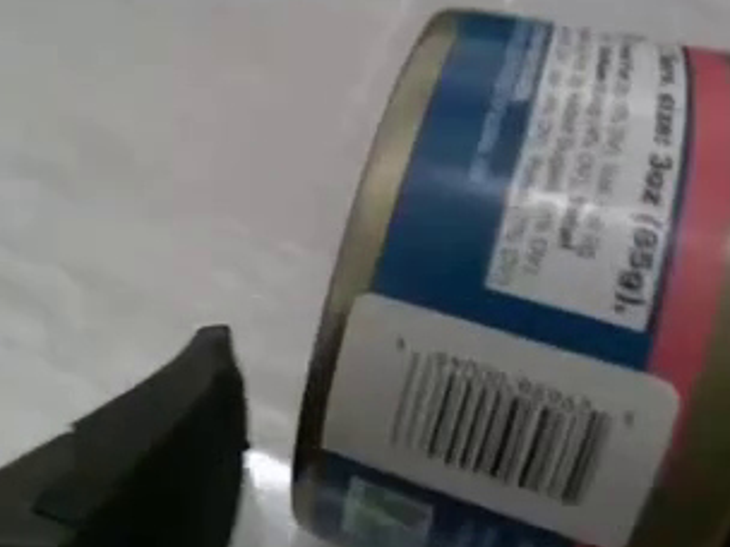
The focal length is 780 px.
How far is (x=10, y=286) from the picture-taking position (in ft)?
0.515

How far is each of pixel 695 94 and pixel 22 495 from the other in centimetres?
7.4

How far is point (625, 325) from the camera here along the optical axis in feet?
0.236

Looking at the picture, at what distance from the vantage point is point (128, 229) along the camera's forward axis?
6.48 inches

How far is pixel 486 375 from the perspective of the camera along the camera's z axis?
0.075 meters

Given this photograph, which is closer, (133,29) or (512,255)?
(512,255)

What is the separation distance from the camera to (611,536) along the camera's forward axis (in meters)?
0.077

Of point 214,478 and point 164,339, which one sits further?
point 164,339

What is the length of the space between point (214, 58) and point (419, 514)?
13.8cm

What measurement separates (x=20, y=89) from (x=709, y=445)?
0.168 meters

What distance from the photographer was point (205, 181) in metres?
0.171

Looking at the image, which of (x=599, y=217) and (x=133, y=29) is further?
(x=133, y=29)

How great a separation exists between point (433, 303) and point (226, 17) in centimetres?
14.4

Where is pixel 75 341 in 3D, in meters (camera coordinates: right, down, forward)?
(-0.056, 0.013, 0.152)

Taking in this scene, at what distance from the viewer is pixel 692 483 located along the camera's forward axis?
7.3 cm

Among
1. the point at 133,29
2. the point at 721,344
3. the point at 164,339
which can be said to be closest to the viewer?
the point at 721,344

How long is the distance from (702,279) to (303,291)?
98 millimetres

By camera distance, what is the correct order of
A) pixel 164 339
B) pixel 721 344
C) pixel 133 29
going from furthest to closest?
1. pixel 133 29
2. pixel 164 339
3. pixel 721 344

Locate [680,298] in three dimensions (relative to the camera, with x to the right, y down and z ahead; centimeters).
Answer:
(2.9, 0.2, 7.2)

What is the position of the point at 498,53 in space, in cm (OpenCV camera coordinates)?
(1.5, -2.4, 8.5)

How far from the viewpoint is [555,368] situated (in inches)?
2.89

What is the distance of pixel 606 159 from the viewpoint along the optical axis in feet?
0.249

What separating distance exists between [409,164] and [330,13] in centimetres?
13.2
